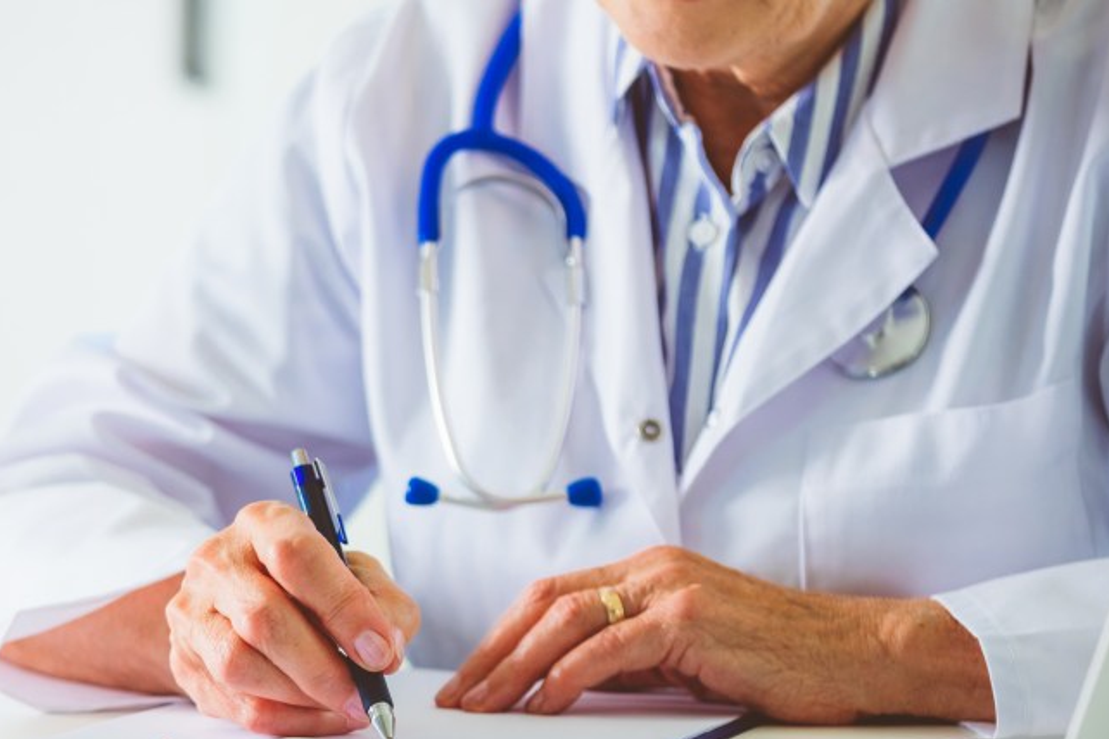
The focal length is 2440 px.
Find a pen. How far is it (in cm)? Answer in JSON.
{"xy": [335, 536], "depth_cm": 102.7}
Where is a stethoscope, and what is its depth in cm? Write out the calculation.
Pixel: (484, 135)
Opposite edges: (417, 296), (914, 290)
Span in pixels = sqrt((914 - 417)**2 + (296 - 290)**2) = 497 px
Real span ~ 25.6 cm
Distance from the camera = focal length * real span / span in pixels = 2440 * 25.6 / 497 = 125.7 cm
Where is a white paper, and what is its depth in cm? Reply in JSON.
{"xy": [436, 732], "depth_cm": 97.6}
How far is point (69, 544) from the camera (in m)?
1.160
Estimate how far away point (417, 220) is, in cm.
130.2
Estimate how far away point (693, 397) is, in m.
1.245
